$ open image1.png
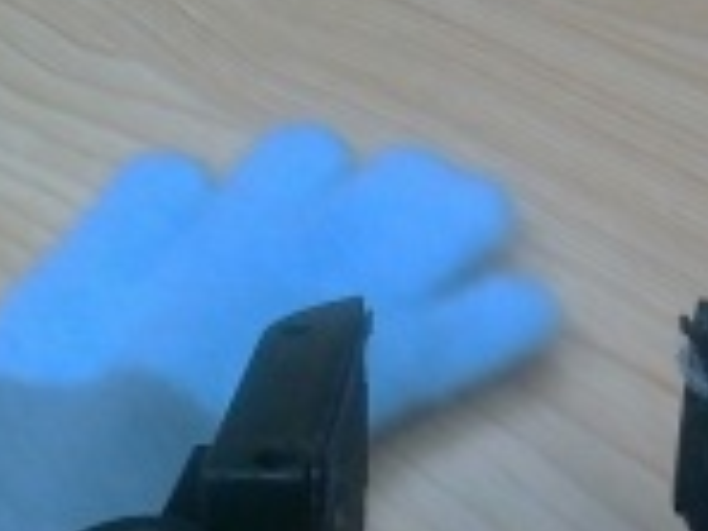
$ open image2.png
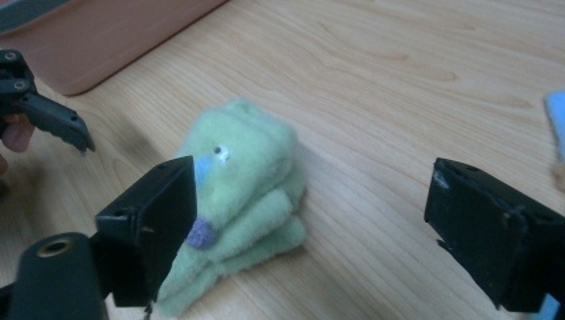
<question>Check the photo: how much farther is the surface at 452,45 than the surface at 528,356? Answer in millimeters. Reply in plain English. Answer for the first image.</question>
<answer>Just about 52 millimeters.</answer>
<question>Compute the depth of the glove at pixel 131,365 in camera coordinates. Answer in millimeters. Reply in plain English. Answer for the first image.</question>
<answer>Approximately 169 millimeters.</answer>
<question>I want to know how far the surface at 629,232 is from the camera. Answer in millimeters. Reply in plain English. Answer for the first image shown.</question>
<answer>The camera is 201 millimeters from the surface at 629,232.</answer>
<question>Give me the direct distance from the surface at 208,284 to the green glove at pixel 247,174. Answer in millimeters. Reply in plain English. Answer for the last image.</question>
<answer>Roughly 67 millimeters.</answer>
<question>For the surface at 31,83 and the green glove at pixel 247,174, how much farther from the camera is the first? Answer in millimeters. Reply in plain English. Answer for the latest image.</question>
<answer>The surface at 31,83 sits 22 millimeters further back.</answer>
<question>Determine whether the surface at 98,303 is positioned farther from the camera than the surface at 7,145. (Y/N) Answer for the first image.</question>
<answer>N</answer>
